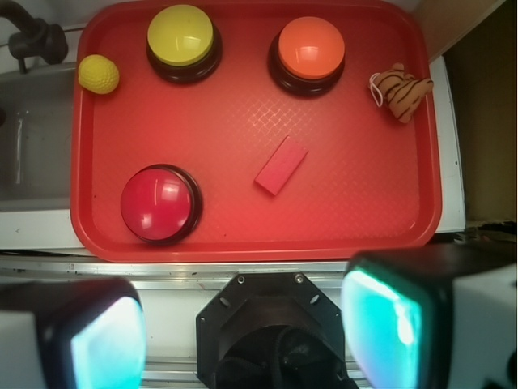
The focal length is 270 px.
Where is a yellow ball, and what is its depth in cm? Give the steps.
Pixel: (98, 73)
Edge pixels: (78, 74), (119, 74)
Size in the image = 119 - 78 = 41 px
Actual size: about 4.3 cm
Distance = focal length * actual size / size in the image = 270 * 4.3 / 41 = 28.3 cm
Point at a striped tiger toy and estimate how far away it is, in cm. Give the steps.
Pixel: (399, 91)
Edge pixels: (378, 73), (420, 103)
Size in the image = sqrt((420 - 378)^2 + (103 - 73)^2) = 52 px
Actual size: about 5.5 cm
Distance = focal length * actual size / size in the image = 270 * 5.5 / 52 = 28.6 cm
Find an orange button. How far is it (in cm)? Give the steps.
Pixel: (307, 55)
Edge pixels: (278, 47), (344, 47)
Size in the image = 344 - 278 = 66 px
Actual size: about 6.9 cm
Distance = focal length * actual size / size in the image = 270 * 6.9 / 66 = 28.2 cm
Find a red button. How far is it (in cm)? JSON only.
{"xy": [161, 204], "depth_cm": 26.1}
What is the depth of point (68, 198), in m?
0.294
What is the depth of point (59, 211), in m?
0.293
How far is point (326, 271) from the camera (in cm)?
28.2
